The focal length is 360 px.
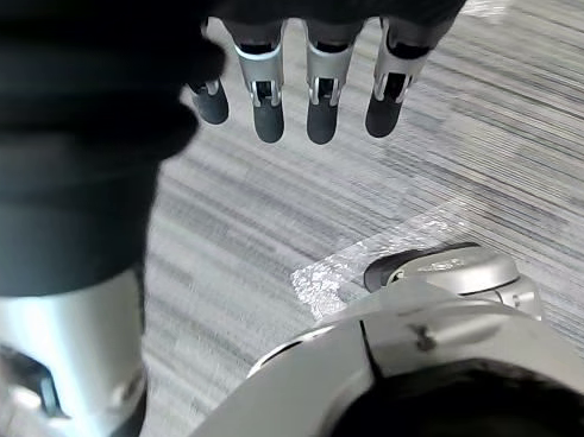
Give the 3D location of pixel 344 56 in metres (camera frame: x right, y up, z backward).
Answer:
(0.021, 0.064, -0.143)

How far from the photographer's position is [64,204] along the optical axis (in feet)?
0.27

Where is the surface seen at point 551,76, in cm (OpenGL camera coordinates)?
(40.1, 22.0, -55.2)

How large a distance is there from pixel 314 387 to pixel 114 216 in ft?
0.31

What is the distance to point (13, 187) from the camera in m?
0.07

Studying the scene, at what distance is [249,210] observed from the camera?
66.1 cm

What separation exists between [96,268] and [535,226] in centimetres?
61.5

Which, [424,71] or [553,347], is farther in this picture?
[424,71]

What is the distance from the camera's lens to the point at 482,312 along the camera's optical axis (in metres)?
0.17

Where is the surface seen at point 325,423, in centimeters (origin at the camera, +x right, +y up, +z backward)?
(1.1, -7.0, -12.2)

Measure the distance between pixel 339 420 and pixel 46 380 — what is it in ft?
0.30

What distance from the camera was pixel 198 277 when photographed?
676mm

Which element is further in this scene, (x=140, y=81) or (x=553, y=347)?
(x=553, y=347)

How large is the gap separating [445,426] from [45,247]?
5.04 inches

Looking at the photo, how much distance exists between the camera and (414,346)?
0.15m

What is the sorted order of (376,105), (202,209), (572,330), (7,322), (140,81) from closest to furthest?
1. (140,81)
2. (7,322)
3. (376,105)
4. (572,330)
5. (202,209)

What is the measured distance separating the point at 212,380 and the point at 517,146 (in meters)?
0.65

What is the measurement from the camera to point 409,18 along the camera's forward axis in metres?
0.08

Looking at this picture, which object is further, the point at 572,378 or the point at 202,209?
the point at 202,209

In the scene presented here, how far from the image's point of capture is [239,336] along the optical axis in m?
0.65

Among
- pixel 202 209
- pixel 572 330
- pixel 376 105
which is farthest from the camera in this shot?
pixel 202 209

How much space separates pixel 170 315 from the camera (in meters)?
0.68

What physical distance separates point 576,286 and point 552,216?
0.11m
